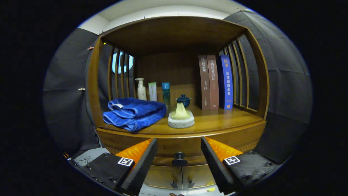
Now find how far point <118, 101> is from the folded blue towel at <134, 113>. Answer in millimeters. Best guess: 121 mm.
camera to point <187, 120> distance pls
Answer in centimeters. Roughly 23.4 cm.
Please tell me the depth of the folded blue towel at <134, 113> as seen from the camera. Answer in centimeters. I'd estimate 24.1 cm.
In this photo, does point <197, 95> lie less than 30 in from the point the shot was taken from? Yes
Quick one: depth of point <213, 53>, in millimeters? About 500 mm.
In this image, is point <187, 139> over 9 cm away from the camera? Yes
